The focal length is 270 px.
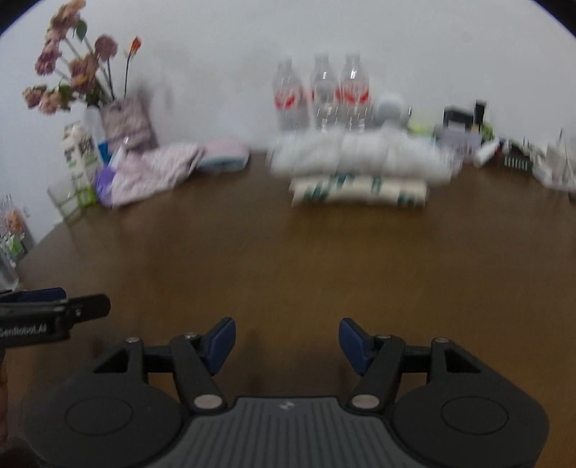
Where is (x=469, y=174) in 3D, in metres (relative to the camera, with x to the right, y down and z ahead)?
(0.322, -0.149, 0.385)

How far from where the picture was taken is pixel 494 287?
0.187 m

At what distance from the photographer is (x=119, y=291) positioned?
0.830 ft

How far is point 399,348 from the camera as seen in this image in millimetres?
81

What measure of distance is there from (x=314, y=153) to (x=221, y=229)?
0.476 ft

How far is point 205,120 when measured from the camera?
60.2cm

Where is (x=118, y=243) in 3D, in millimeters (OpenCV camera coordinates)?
(-256, -21, 342)

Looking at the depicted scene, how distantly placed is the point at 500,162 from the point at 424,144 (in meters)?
0.323

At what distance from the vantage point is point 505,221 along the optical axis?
26.2 cm

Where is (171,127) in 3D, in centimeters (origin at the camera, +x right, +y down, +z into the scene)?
(-32.7, -35.9, 62.6)

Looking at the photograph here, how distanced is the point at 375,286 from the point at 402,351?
0.459 ft

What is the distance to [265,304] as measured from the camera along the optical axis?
0.216 metres

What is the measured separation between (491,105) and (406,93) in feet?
0.728

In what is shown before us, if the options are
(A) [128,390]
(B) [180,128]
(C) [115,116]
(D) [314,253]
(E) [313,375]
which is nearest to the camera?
(A) [128,390]

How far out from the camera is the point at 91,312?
0.477 feet

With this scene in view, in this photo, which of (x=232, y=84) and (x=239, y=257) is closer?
(x=239, y=257)

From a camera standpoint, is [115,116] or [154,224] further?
[115,116]

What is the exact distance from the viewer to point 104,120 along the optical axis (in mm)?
504

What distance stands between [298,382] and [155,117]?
0.758 metres

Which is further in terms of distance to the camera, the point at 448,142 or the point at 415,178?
the point at 448,142

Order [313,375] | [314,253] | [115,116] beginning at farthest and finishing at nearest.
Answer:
[115,116], [314,253], [313,375]

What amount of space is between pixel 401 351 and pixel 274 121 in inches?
24.30

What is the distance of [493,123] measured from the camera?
439 mm
